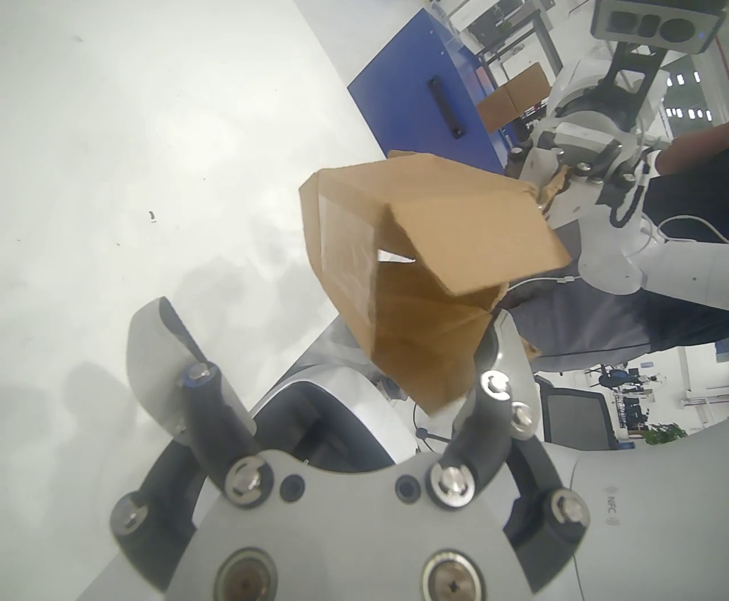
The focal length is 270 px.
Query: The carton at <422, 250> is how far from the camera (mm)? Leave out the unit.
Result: 92
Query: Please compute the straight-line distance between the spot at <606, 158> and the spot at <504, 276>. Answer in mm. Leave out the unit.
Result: 171
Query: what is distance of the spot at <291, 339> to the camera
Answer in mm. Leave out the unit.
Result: 332
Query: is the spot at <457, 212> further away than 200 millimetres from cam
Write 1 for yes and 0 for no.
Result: 0
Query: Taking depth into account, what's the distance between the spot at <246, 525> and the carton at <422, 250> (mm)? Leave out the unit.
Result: 87
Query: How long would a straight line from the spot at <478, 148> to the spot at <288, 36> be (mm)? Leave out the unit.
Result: 458
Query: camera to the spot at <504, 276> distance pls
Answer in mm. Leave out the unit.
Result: 95
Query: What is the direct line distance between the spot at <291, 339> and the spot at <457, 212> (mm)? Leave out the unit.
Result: 270
